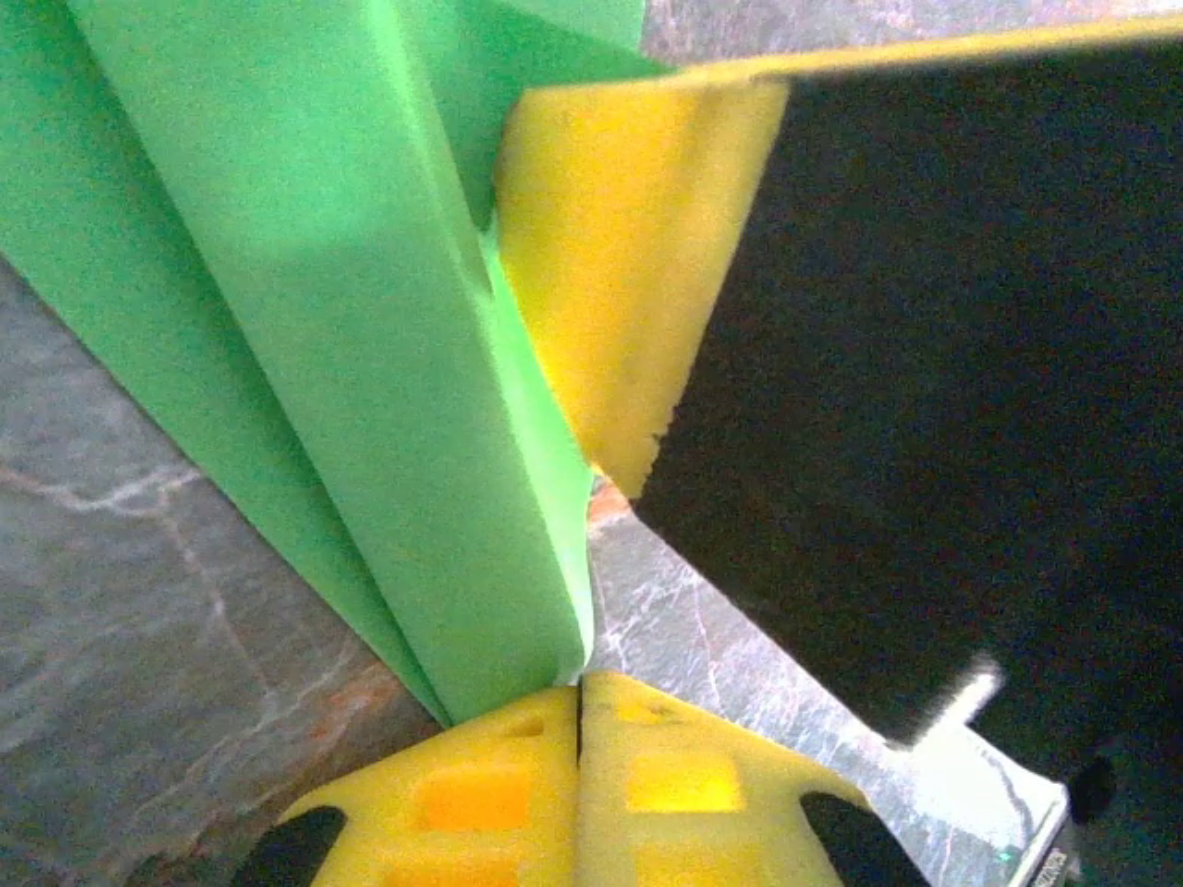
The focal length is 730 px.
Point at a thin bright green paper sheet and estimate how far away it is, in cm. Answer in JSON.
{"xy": [305, 165], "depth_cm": 5.6}
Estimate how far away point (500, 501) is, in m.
0.07
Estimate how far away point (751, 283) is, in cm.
4.9
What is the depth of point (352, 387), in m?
0.06
